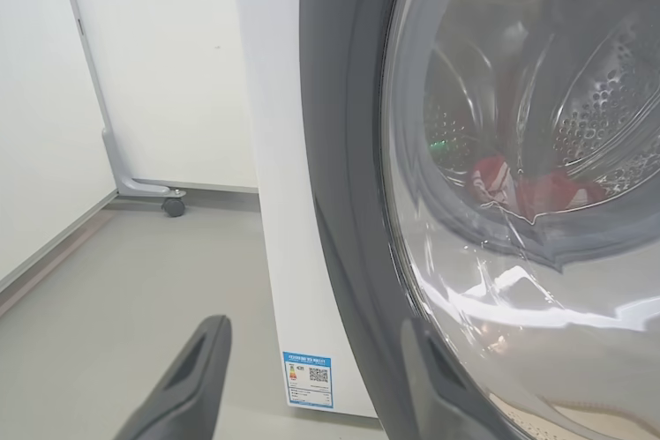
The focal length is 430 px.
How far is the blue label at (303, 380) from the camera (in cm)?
58.6
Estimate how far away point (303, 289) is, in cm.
48.0
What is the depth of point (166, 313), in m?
0.820
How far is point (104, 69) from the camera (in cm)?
94.8
